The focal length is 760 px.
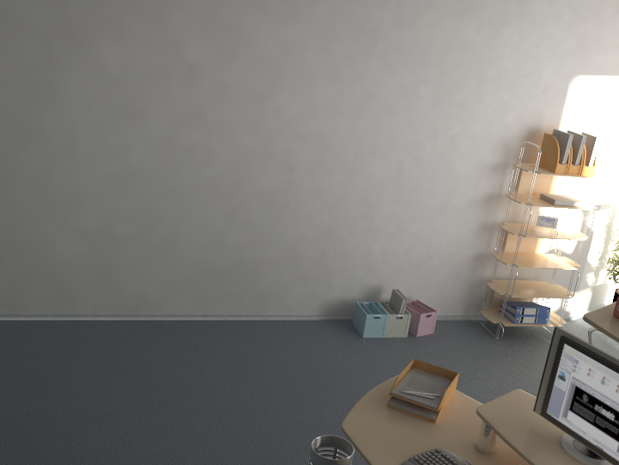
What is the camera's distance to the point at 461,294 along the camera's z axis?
629 cm

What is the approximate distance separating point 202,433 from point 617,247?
13.6 ft

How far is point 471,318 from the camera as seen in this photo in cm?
636

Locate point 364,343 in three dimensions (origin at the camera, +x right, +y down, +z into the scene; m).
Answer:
(0.41, 0.83, 5.65)

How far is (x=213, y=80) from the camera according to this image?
204 inches

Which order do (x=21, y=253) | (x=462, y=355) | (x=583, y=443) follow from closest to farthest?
(x=583, y=443) < (x=21, y=253) < (x=462, y=355)

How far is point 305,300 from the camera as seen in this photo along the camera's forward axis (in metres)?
5.90

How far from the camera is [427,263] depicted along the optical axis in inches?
240

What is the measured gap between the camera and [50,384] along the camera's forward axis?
4542 millimetres

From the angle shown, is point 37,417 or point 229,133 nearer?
point 37,417

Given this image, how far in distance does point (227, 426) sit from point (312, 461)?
2.98ft

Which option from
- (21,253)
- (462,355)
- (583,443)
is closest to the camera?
(583,443)

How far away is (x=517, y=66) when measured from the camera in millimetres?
5757

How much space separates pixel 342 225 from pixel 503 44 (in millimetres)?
1799

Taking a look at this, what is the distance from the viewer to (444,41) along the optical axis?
5533 mm

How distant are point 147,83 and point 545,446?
3446 mm

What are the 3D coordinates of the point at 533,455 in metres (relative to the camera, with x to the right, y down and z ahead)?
(0.84, 0.83, 2.79)

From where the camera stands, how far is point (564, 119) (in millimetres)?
6018

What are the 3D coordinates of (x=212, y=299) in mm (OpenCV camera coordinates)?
(-720, 499, 5679)

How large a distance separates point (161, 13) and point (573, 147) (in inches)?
125

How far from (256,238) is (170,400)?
1.50 m

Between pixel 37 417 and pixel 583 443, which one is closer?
pixel 583 443

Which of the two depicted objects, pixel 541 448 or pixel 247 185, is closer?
pixel 541 448
